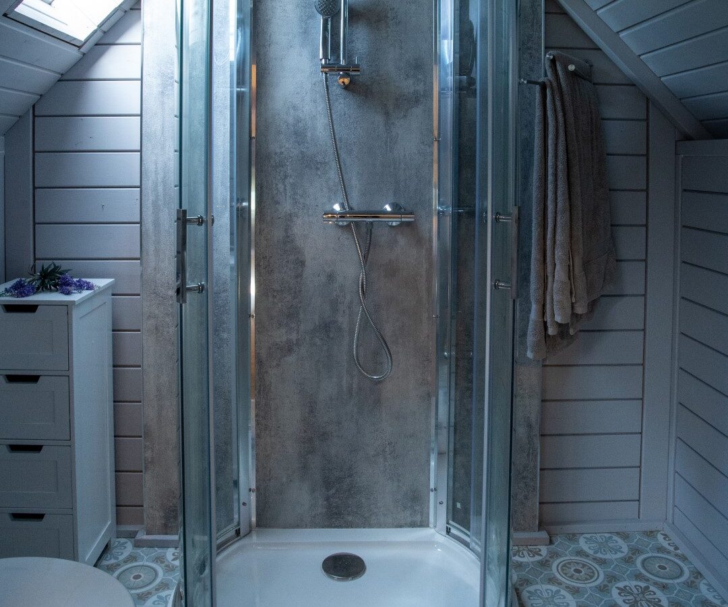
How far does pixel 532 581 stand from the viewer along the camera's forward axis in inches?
92.5

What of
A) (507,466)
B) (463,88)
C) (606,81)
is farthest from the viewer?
(606,81)

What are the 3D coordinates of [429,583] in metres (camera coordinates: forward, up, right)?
(2.25, -0.83, 0.19)

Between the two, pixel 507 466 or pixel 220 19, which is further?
pixel 220 19

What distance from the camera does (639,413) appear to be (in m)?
2.67

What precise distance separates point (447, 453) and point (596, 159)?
41.7 inches

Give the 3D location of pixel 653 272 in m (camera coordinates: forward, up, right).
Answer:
(2.61, 0.11, 0.99)

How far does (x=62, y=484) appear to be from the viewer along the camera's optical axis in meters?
2.31

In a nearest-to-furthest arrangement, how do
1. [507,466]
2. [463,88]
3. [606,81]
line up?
[507,466] < [463,88] < [606,81]

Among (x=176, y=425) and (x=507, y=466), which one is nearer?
(x=507, y=466)

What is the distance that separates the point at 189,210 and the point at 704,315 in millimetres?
1694

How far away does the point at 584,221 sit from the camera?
7.91 ft

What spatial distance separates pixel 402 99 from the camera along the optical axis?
93.2 inches

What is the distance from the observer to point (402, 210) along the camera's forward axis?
93.2 inches

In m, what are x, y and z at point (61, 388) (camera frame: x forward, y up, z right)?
(2.27, -0.25, -0.90)

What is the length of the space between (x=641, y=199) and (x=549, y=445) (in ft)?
2.96

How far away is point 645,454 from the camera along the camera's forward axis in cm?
269

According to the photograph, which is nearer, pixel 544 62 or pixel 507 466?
pixel 507 466

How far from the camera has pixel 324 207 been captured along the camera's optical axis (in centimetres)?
239

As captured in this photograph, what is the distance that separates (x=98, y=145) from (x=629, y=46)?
173 cm

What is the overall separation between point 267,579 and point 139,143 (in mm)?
1450

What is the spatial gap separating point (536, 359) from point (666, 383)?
1.79 ft

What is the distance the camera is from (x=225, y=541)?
2.31 metres
